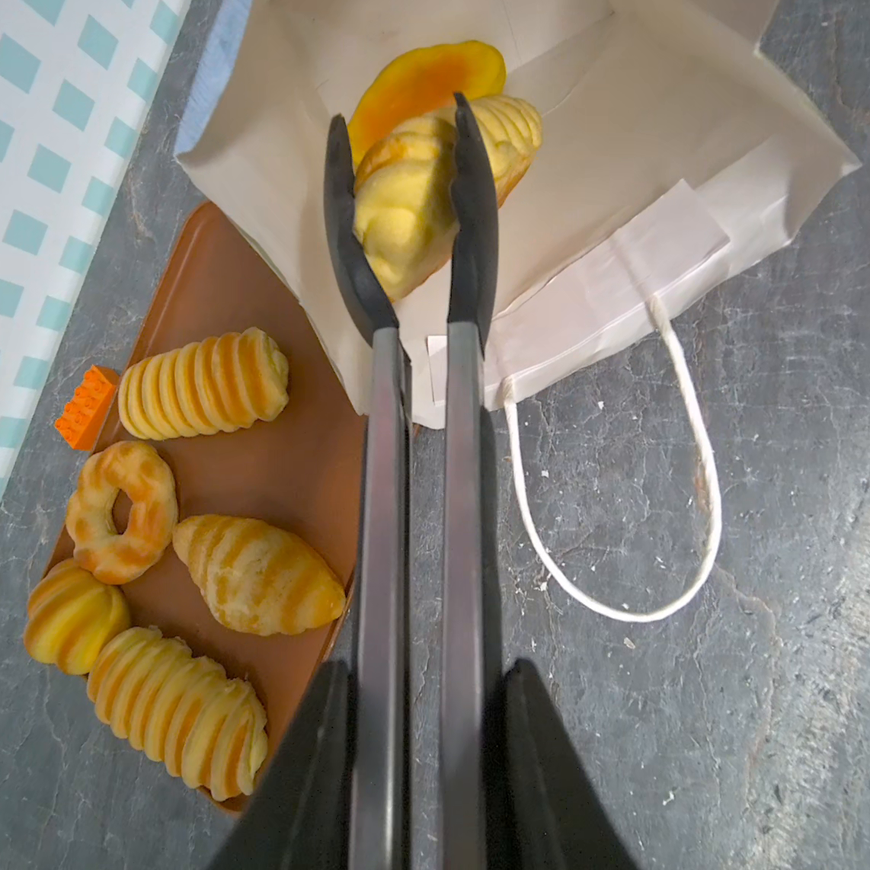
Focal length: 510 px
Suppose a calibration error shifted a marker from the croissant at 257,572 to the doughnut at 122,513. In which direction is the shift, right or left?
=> left
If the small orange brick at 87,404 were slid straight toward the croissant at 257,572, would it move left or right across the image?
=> right
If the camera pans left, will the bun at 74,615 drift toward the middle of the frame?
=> yes
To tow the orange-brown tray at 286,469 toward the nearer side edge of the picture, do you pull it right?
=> no
